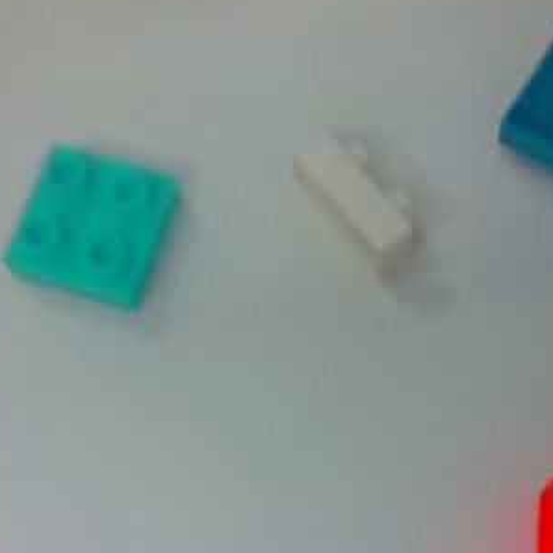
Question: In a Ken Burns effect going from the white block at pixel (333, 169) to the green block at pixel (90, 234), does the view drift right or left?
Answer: Left.

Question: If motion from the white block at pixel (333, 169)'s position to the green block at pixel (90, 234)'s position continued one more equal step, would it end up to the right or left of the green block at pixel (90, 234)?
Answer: Left.

